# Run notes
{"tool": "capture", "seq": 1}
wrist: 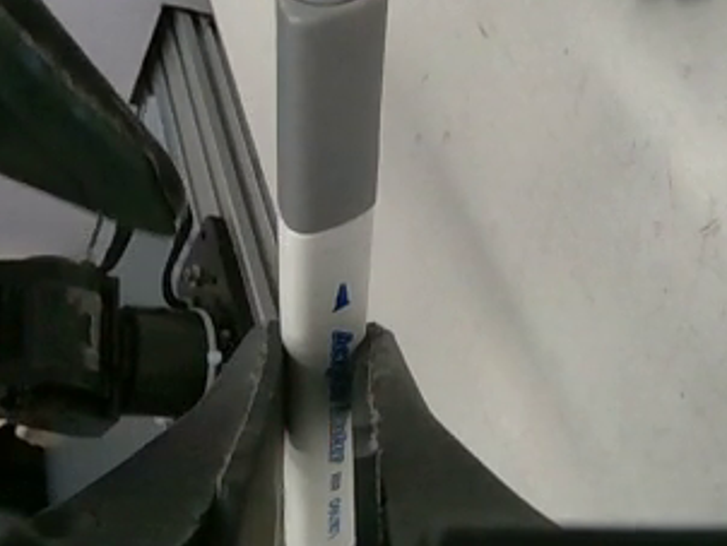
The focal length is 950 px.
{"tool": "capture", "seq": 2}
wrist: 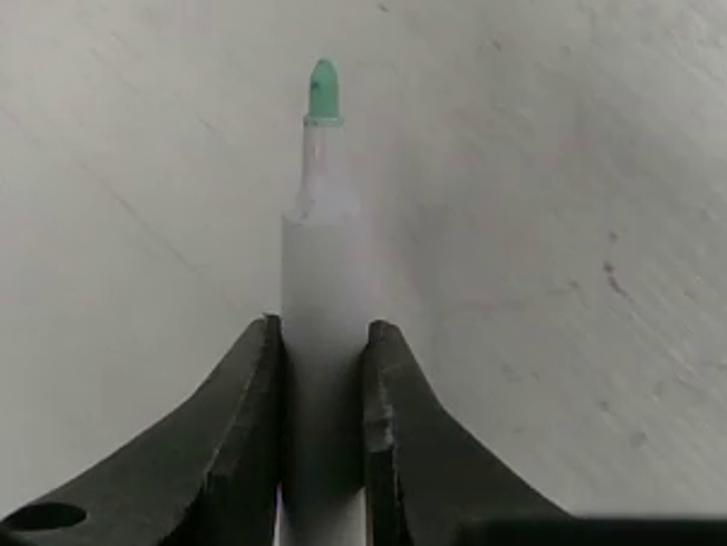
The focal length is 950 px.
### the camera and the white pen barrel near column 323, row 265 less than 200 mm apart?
yes

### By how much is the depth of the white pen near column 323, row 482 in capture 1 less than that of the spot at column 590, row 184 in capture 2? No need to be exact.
33 mm

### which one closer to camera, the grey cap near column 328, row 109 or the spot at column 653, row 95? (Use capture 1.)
the grey cap near column 328, row 109

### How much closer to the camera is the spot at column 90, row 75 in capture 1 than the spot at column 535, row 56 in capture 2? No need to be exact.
38 mm

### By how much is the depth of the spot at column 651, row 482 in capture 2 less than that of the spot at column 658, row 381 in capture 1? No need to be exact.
86 mm

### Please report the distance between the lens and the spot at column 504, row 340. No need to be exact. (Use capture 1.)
341 mm

